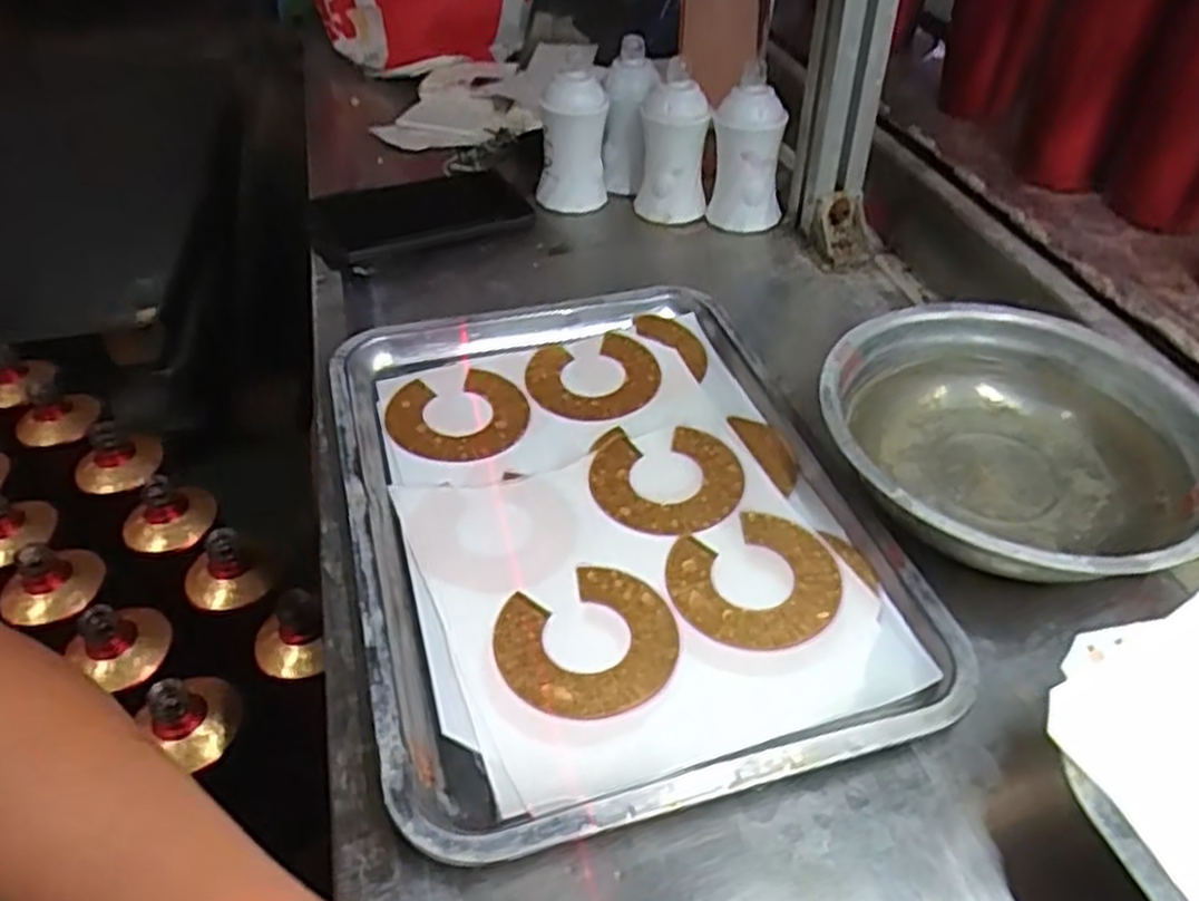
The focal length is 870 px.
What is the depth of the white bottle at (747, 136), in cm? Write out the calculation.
Edge pixels: (756, 60), (741, 234)
Real size ≈ 13.6 cm
Apparent size = √((756 - 741)² + (234 - 60)²) = 175 px
Distance from the camera = focal length × real size / apparent size = 870 × 13.6 / 175 = 67.6 cm
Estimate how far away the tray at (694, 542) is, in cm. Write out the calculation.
Edge pixels: (373, 737), (974, 649)
Real size ≈ 32.0 cm
Apparent size = √((974 - 373)² + (737 - 649)²) = 607 px
Distance from the camera = focal length × real size / apparent size = 870 × 32.0 / 607 = 45.9 cm
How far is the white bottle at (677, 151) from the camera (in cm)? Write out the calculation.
Edge pixels: (679, 56), (668, 225)
Real size ≈ 13.5 cm
Apparent size = √((679 - 668)² + (225 - 56)²) = 169 px
Distance from the camera = focal length × real size / apparent size = 870 × 13.5 / 169 = 69.5 cm
